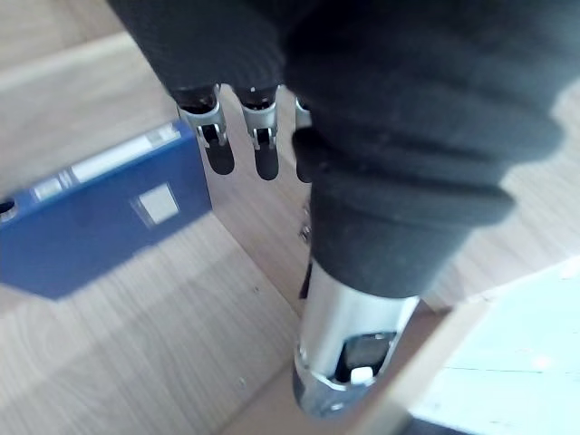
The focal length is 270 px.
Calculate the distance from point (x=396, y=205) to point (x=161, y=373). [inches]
18.8 inches.

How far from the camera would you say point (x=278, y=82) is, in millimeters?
69 millimeters.

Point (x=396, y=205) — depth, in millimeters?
49 millimeters.

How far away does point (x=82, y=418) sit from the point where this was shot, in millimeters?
365 millimeters.

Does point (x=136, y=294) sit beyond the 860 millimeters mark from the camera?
Nope.

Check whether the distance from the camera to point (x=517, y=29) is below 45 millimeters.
Yep.

